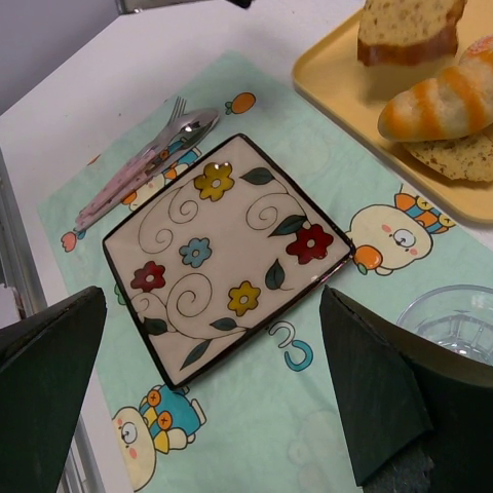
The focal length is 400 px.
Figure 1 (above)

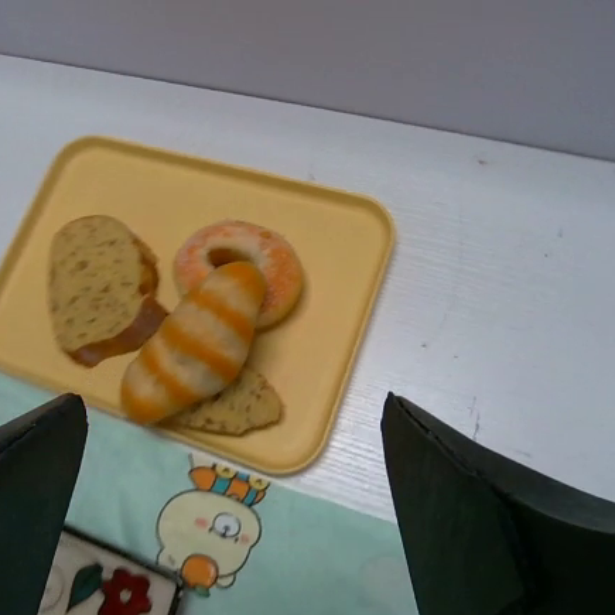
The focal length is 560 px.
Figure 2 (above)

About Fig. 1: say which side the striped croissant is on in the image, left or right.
Right.
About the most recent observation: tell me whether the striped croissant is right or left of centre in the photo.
Left.
